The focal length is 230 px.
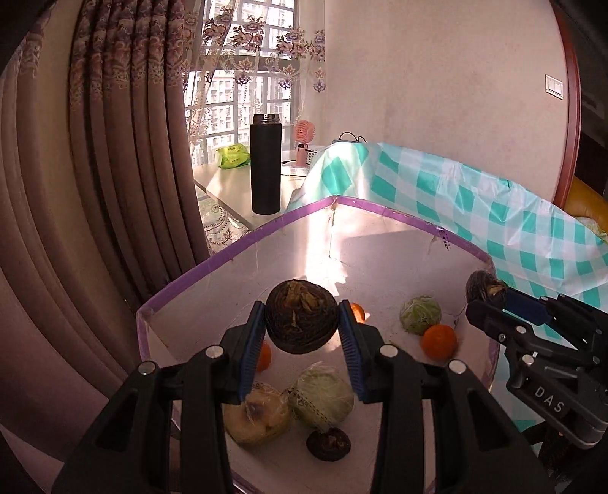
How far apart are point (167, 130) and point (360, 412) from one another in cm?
75.8

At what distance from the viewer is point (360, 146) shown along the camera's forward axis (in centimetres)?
40.1

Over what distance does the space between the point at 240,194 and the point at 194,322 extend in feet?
1.50

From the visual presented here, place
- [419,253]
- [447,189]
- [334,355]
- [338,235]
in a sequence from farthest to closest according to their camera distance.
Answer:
[447,189] → [338,235] → [419,253] → [334,355]

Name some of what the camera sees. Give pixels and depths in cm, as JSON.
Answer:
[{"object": "dark brown round fruit", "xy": [301, 321], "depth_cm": 10.8}, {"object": "pink fan", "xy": [304, 139], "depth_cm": 79.3}, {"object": "yellowish wrapped fruit", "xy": [257, 414], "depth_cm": 16.6}, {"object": "green packet", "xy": [233, 158], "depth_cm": 85.3}, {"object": "tall black flask", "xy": [265, 163], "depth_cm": 44.8}, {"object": "small dark fruit", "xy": [329, 444], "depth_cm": 14.9}]

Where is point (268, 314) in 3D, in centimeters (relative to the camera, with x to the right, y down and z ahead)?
(-1.8, 3.3, 11.4)

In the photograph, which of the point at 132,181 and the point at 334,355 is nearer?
the point at 334,355

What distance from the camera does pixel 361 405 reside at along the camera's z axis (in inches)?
7.95

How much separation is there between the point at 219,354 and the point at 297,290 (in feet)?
0.17

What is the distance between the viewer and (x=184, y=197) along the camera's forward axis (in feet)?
2.18

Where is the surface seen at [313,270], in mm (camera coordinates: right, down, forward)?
(16, 33, 373)

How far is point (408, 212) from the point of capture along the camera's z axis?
1.420ft

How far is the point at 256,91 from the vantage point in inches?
40.28

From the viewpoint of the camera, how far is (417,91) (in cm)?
83.6

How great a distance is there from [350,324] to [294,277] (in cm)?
25.1

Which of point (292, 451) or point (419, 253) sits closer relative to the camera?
point (292, 451)

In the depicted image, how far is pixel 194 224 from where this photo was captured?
73.1 cm

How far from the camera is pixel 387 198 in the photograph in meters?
0.45
